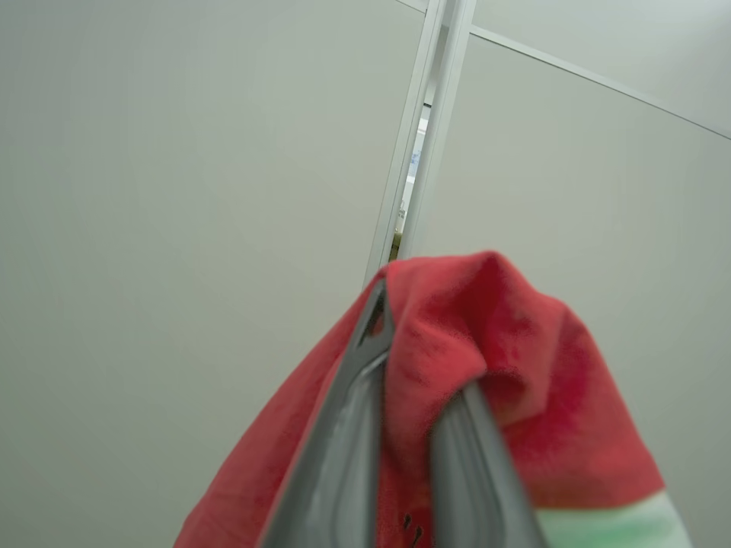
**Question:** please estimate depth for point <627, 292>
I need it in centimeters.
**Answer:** 68.2 centimeters, roughly.

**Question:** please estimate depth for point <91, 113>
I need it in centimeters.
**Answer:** 51.3 centimeters, roughly.

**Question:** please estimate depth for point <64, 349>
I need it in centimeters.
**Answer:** 50.0 centimeters, roughly.

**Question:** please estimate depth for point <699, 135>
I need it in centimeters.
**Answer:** 72.5 centimeters, roughly.

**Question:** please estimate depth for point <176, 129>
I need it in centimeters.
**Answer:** 53.4 centimeters, roughly.

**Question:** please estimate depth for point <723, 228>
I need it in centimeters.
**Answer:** 73.8 centimeters, roughly.

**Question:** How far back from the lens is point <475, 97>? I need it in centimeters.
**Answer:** About 61.6 centimeters.

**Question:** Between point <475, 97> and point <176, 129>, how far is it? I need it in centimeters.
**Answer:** My estimate is 46.3 centimeters.

